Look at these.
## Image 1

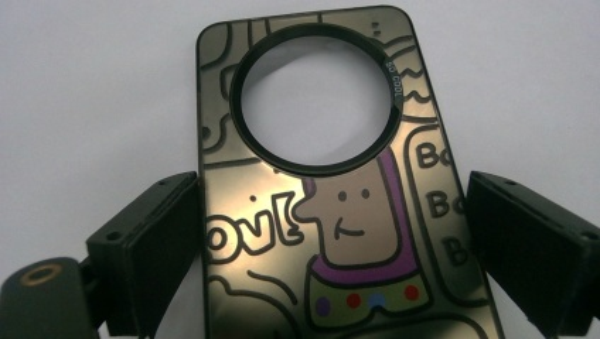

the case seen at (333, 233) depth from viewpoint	0.088 metres
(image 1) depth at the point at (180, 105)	0.111 metres
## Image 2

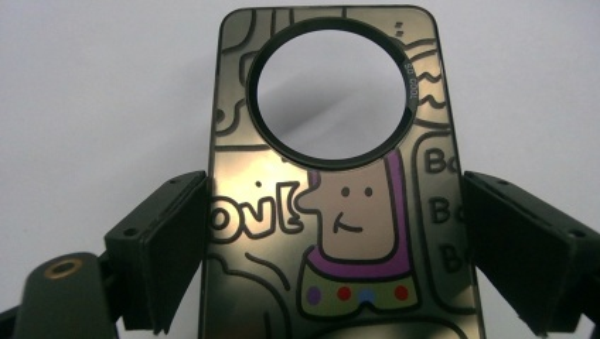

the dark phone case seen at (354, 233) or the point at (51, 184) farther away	the point at (51, 184)
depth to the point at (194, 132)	0.145 metres
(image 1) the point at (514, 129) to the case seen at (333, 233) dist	0.076 metres
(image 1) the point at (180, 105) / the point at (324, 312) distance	0.084 metres
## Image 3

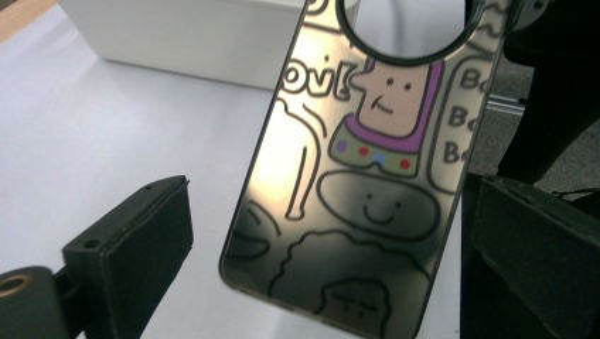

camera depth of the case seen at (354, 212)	0.115 metres
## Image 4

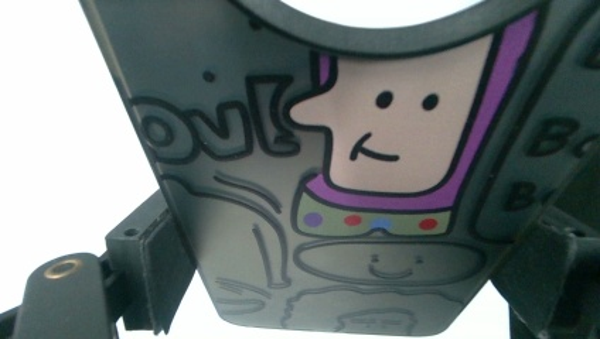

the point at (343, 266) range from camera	0.071 metres
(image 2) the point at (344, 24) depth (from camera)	0.100 metres
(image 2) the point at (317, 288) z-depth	0.077 metres
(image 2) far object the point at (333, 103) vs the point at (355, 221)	the point at (333, 103)
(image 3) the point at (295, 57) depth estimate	0.125 metres
